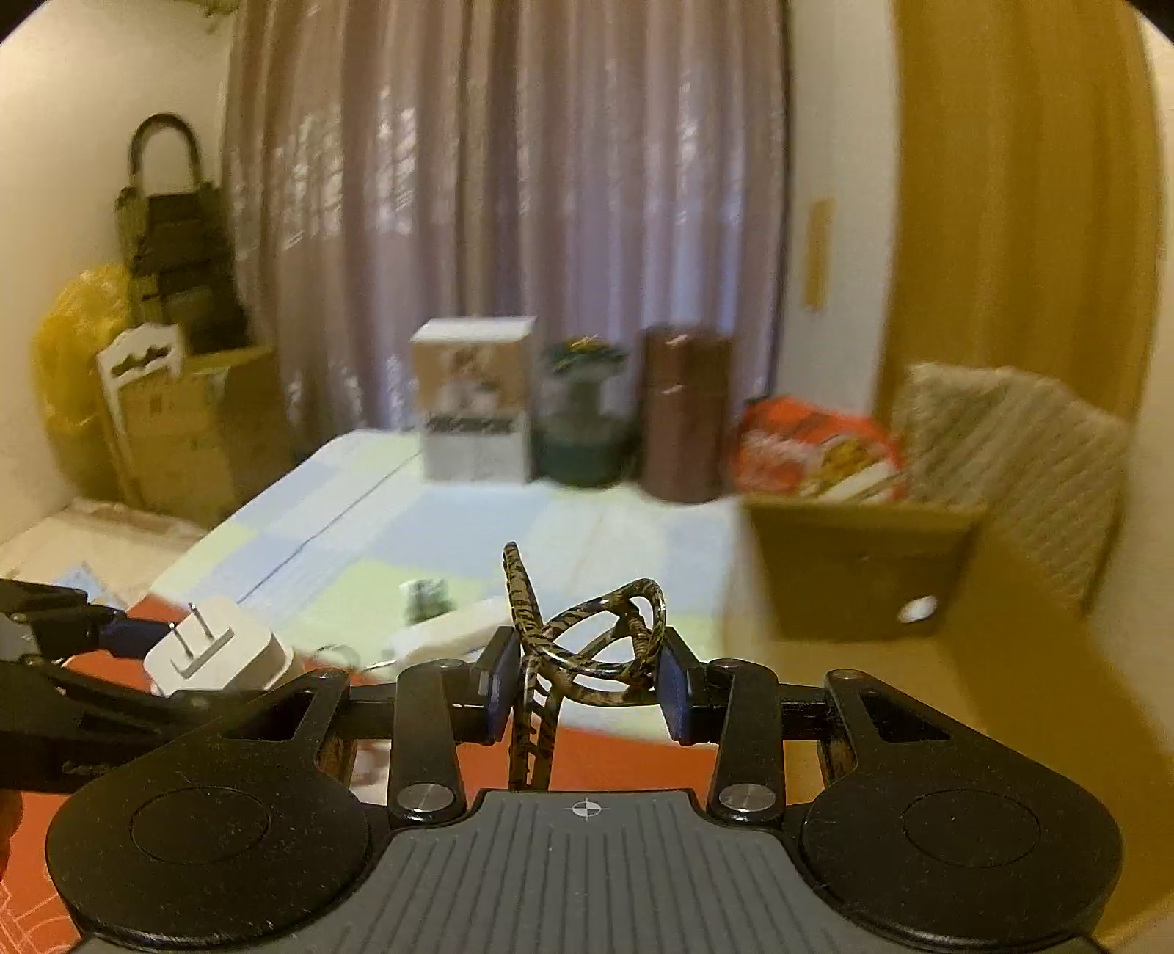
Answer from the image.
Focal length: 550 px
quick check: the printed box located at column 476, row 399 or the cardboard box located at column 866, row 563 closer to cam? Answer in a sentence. Between the printed box located at column 476, row 399 and the cardboard box located at column 866, row 563, the lens is nearest to the cardboard box.
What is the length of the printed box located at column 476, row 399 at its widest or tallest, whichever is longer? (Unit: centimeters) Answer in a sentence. The actual length of the printed box located at column 476, row 399 is close to 19.9 centimeters.
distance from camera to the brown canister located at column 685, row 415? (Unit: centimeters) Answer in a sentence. The estimated depth of the brown canister located at column 685, row 415 from the camera is 59.3 centimeters.
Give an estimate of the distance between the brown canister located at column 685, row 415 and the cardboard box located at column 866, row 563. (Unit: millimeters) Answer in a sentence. Taking depth into account, the brown canister located at column 685, row 415 and the cardboard box located at column 866, row 563 are 277 millimeters apart.
